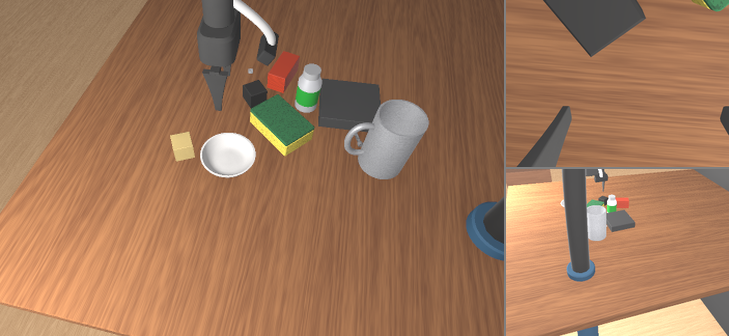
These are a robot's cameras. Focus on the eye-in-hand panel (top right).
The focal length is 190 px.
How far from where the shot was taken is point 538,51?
0.442 ft

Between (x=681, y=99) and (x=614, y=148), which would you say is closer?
(x=681, y=99)

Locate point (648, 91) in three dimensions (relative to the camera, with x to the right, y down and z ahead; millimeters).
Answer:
(24, 6, 146)

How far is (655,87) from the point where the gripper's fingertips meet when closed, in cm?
4.0

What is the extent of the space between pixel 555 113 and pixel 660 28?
0.108m

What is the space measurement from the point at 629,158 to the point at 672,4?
0.471 feet

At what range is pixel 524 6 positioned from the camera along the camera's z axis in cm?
12.0

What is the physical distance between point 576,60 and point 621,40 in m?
0.036

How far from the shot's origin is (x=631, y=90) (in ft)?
0.481

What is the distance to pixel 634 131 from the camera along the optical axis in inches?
6.59

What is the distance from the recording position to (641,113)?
15.7cm

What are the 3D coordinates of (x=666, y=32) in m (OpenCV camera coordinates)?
(0.032, -0.034, 0.123)

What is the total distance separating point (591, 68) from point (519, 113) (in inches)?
3.08

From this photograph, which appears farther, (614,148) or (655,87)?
(614,148)

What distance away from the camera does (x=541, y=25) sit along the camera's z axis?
12.5 centimetres

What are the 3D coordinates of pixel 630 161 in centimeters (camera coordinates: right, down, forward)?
(1.3, 7.7, 18.7)

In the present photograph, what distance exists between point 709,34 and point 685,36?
0.015 meters

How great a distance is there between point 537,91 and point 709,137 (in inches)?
6.00

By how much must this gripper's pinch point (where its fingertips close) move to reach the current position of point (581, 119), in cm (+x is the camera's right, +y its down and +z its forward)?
(-4.8, 1.4, 5.5)

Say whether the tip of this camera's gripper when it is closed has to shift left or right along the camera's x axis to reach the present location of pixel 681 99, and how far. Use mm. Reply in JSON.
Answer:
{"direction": "right", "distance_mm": 34}

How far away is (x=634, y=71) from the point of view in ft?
0.454

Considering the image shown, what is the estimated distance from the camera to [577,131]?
171 millimetres

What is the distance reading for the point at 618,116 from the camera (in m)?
0.160
